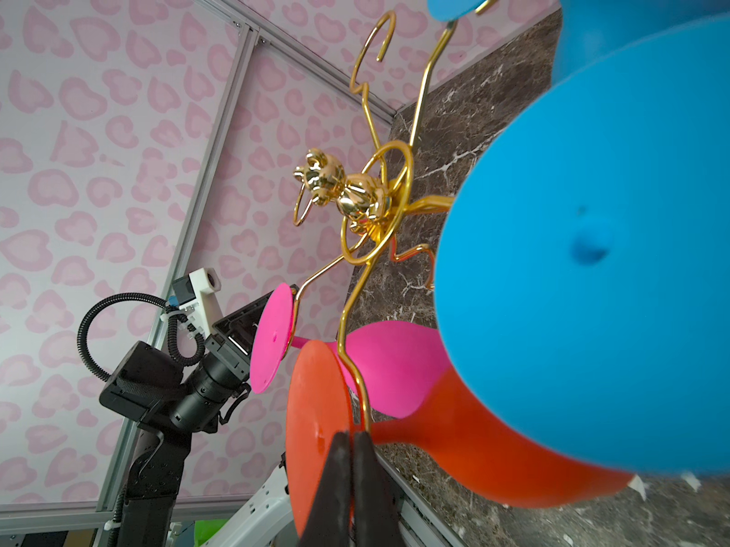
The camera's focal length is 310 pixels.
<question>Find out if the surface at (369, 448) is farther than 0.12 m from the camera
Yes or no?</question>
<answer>No</answer>
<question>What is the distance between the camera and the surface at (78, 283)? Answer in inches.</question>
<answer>The depth is 22.6 in.</answer>
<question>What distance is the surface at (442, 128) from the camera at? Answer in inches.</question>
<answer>25.0 in.</answer>
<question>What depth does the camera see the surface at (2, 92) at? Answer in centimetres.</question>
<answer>It's roughly 50.3 cm from the lens.</answer>
